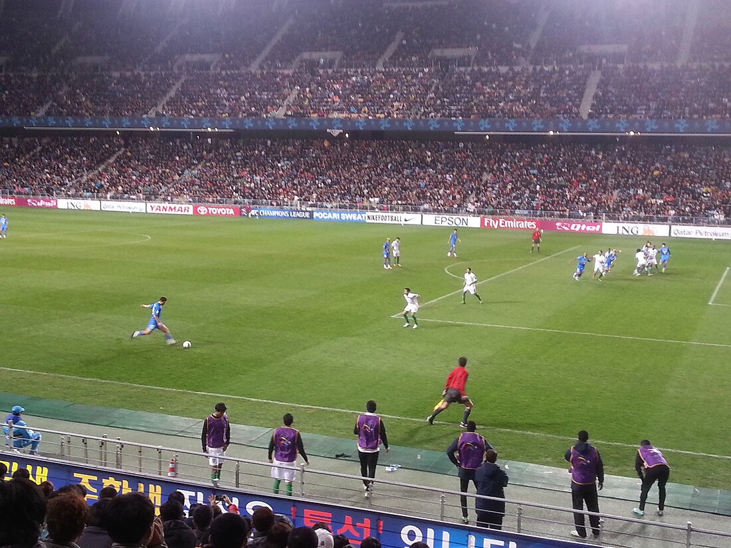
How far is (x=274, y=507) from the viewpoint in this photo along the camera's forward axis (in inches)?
377

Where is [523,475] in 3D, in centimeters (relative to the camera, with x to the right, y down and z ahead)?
(268, 342, 1310)

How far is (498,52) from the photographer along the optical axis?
78.3 m

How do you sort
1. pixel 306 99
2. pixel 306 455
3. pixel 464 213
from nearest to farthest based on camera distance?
1. pixel 306 455
2. pixel 464 213
3. pixel 306 99

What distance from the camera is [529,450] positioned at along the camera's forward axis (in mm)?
14320

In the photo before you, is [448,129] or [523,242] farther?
[448,129]

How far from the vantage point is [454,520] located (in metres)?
11.0

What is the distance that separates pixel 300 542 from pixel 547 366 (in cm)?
1532

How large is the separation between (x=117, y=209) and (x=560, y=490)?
2528 inches

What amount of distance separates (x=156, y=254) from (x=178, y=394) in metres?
23.5

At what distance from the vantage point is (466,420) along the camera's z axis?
621 inches

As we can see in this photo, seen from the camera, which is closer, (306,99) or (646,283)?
(646,283)

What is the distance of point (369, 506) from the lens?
10734mm

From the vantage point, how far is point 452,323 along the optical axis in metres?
25.2

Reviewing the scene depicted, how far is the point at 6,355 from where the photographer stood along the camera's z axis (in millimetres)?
20188

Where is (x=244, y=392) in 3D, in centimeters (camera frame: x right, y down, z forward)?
(-273, 268, 1742)

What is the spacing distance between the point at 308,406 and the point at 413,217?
46.6 m

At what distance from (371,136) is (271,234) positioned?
95.9ft

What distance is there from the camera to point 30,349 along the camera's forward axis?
2077 cm

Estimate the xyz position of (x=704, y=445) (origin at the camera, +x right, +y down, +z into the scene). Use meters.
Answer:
(6.44, 3.25, 14.69)

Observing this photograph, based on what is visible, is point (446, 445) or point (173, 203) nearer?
point (446, 445)

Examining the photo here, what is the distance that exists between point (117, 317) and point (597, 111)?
52.8 meters

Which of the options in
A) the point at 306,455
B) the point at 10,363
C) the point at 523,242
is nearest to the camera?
the point at 306,455
